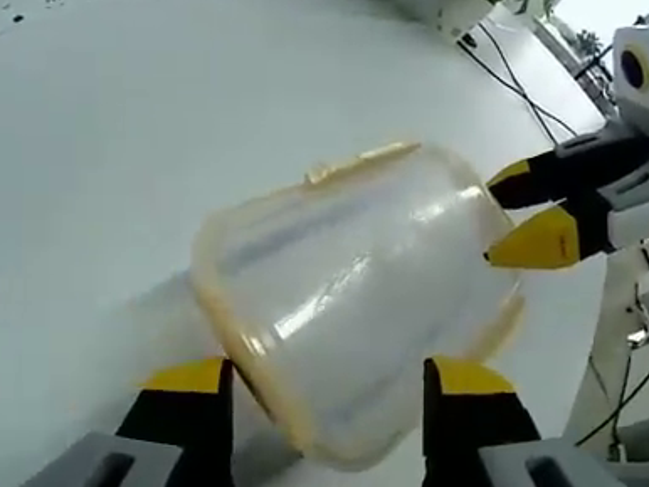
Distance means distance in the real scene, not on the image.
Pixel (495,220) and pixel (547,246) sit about 4.2 cm from each other.
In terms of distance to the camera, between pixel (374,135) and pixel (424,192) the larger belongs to pixel (374,135).
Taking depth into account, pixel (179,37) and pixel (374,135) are 19.6 cm apart.
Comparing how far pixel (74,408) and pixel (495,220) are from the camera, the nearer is pixel (74,408).
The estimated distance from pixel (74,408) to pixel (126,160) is 14.6 cm.
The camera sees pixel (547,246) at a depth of 14.7 cm.
